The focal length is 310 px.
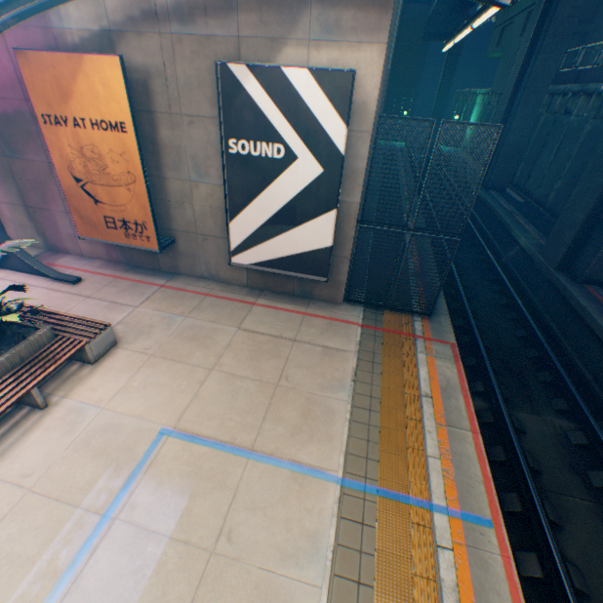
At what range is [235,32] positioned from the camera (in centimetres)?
637

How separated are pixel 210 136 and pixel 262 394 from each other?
622 cm

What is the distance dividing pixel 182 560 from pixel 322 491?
2122 mm

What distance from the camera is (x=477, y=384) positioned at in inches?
337

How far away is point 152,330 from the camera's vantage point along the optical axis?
780 cm

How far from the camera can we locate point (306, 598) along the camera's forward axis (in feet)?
12.8

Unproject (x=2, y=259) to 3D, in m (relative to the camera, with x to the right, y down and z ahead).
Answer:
(-9.08, -1.29, 9.34)

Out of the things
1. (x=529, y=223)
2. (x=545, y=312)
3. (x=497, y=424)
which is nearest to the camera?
(x=497, y=424)

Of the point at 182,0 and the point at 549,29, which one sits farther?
the point at 549,29

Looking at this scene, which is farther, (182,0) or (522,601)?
(182,0)

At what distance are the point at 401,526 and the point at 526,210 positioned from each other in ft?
67.9

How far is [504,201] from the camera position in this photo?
20347 mm

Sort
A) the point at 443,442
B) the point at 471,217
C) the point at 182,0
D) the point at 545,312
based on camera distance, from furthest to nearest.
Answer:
the point at 471,217
the point at 545,312
the point at 182,0
the point at 443,442

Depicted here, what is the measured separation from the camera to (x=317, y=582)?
4.02 m

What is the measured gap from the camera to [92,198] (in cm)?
830

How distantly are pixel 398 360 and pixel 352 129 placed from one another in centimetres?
536

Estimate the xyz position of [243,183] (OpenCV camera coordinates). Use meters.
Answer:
(-1.34, -2.69, 7.14)

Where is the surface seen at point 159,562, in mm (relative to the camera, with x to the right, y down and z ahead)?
(-1871, 3429, 4065)

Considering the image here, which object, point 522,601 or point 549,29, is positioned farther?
point 549,29

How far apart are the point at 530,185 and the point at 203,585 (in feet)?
85.9

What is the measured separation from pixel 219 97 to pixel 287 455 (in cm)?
702

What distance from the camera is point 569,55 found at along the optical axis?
2210 cm

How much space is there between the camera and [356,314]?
8936 millimetres
